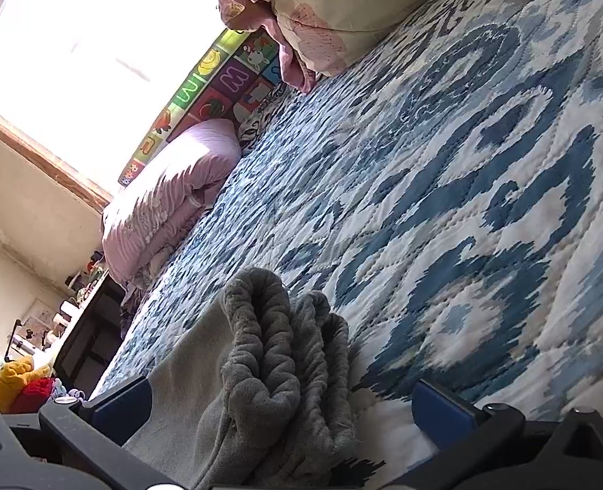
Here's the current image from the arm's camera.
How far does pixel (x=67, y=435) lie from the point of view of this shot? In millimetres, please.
66
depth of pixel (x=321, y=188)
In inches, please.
16.3
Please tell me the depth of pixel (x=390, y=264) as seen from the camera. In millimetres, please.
219
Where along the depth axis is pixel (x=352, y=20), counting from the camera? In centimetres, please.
71.0
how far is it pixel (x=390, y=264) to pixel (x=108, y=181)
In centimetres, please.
205.3
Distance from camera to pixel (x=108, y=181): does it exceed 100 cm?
Yes
